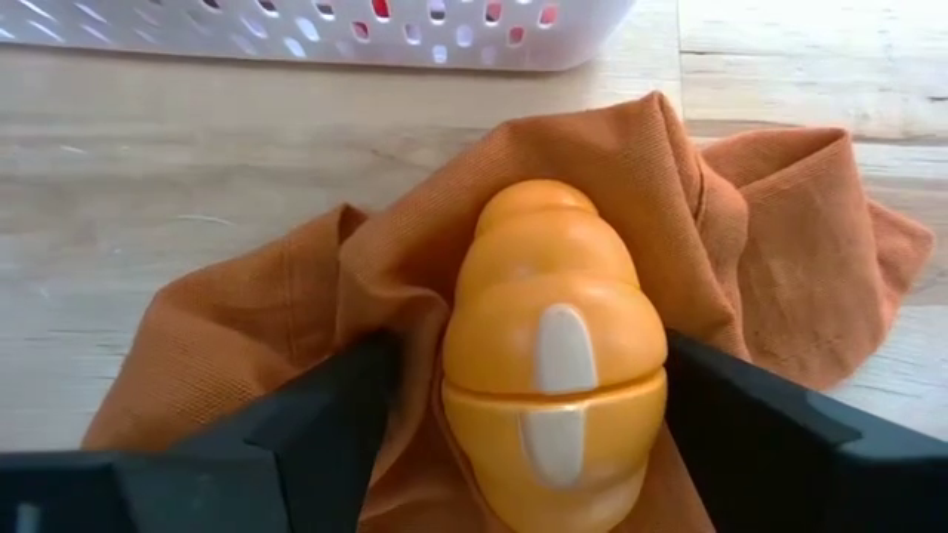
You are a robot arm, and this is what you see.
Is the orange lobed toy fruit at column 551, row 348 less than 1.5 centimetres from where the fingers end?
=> no
